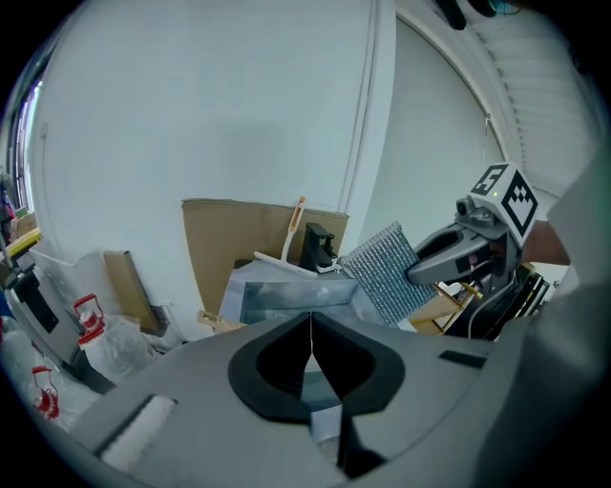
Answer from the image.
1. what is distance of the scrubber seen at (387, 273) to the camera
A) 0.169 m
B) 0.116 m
A)
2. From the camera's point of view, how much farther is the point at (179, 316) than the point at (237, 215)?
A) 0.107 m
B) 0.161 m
B)
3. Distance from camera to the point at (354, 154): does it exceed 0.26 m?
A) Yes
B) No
A)
